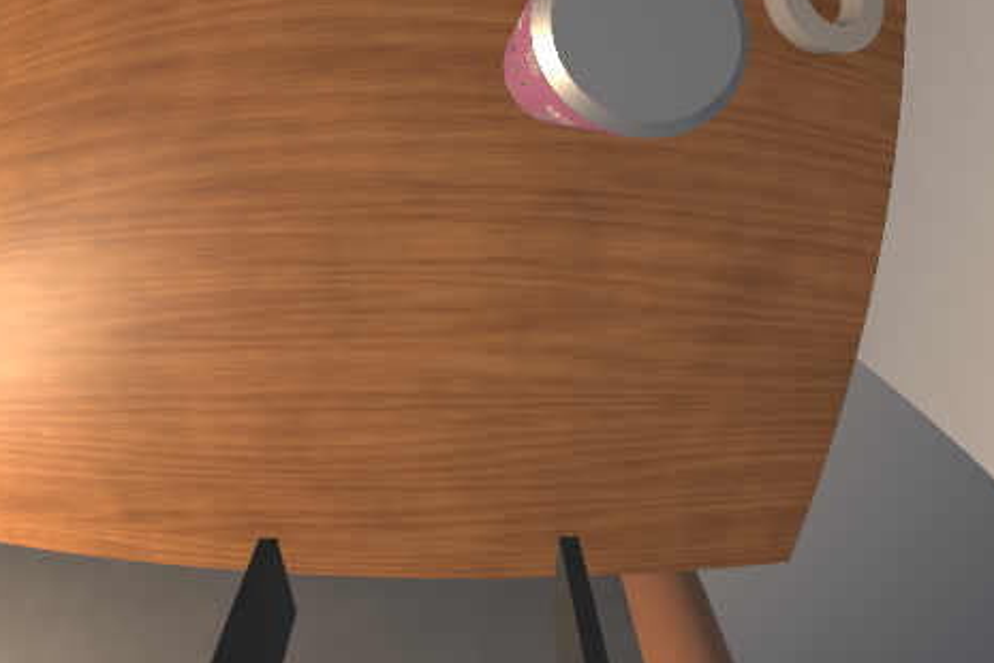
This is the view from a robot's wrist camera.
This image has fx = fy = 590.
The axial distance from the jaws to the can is 5.1cm.
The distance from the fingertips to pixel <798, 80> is 27.4cm.
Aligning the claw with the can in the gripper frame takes 4.7cm right and 10.3cm up.
